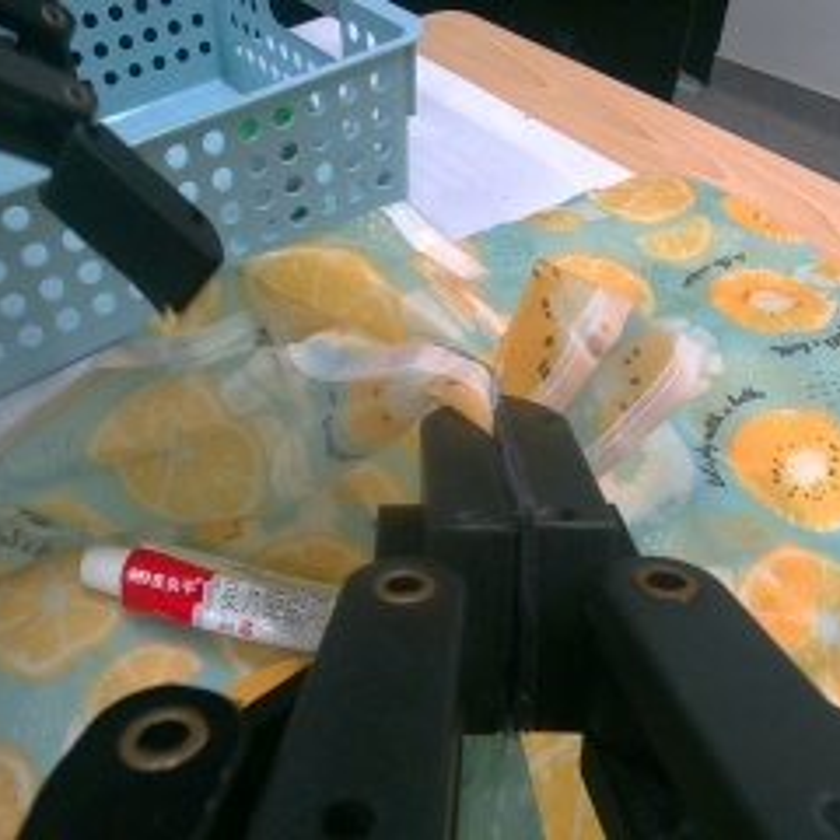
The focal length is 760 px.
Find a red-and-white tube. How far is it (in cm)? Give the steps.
Pixel: (204, 596)
Endpoints: (196, 629), (214, 558)
Size in the image = √((214 - 196)² + (629 - 558)²) = 73 px
Physical size ≈ 2.0 cm
Distance from the camera = focal length × physical size / size in the image = 760 × 2.0 / 73 = 20.8 cm
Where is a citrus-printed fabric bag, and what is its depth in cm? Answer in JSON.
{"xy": [799, 404], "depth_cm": 26.2}
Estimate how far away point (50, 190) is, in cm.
16.7
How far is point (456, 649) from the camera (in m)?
0.063
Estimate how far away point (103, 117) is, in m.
0.440
